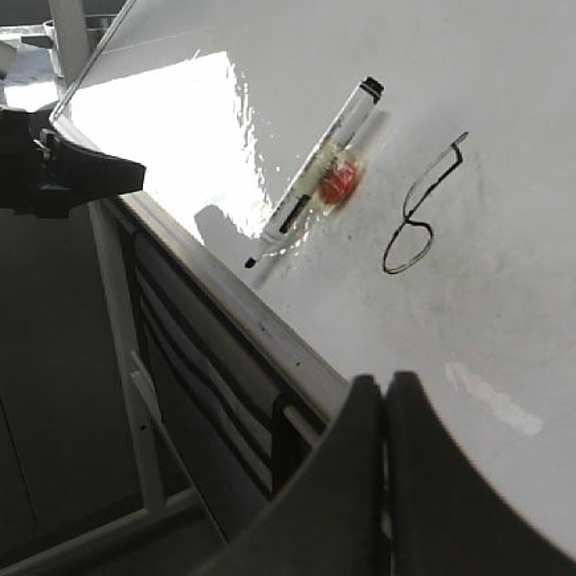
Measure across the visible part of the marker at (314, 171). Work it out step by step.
Actual size ≈ 14.5 cm
Opposite edges: (256, 262), (375, 79)
Size in pixels = √((375 − 256)² + (262 − 79)²) = 218 px
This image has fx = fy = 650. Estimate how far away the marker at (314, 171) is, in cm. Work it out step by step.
Distance = focal length × actual size ÷ size in pixels = 650 × 14.5 ÷ 218 = 43.2 cm
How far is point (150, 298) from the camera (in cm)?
77.2
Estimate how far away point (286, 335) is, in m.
0.380
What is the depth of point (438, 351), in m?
0.303
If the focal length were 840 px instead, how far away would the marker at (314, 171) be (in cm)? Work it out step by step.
Distance = focal length × actual size ÷ size in pixels = 840 × 14.5 ÷ 218 = 55.9 cm
